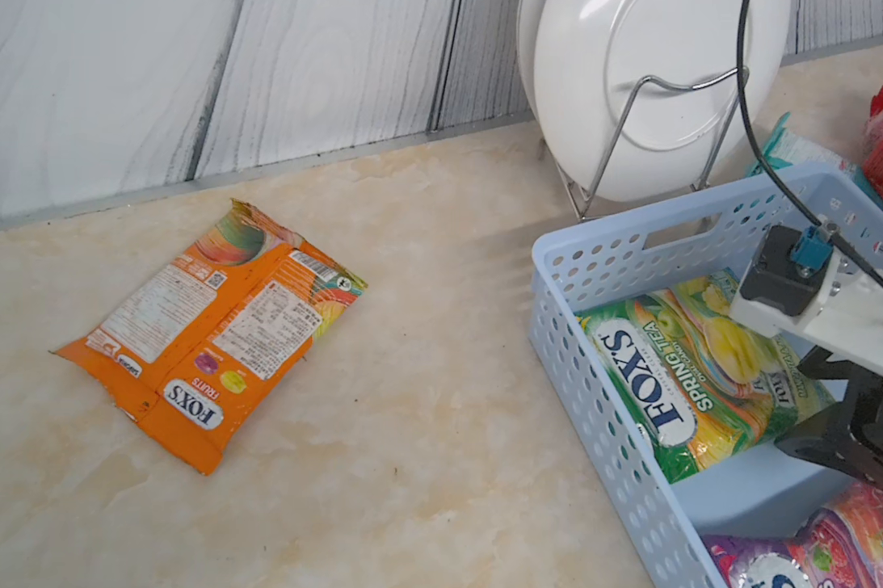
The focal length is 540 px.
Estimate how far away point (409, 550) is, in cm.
31.6
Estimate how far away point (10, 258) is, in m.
0.40
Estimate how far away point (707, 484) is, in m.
0.35
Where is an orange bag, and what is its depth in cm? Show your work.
Location: (207, 336)
Edges: (130, 417), (287, 229)
Span in the image = sqrt((287 - 130)^2 + (417 - 229)^2) = 245 px
True span: about 15.6 cm
Distance from the camera = focal length * true span / span in the image = 540 * 15.6 / 245 = 34.4 cm
